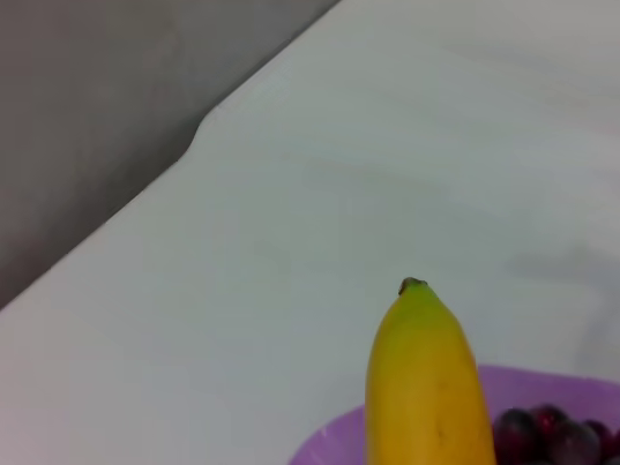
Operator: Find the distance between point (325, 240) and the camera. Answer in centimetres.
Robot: It's 46.5 cm away.
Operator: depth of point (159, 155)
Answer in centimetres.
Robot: It's 60.4 cm away.
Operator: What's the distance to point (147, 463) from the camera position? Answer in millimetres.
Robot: 390 mm from the camera.
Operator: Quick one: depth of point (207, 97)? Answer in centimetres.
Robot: It's 62.0 cm away.
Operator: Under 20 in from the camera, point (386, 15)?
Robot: No
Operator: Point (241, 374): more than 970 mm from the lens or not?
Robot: No
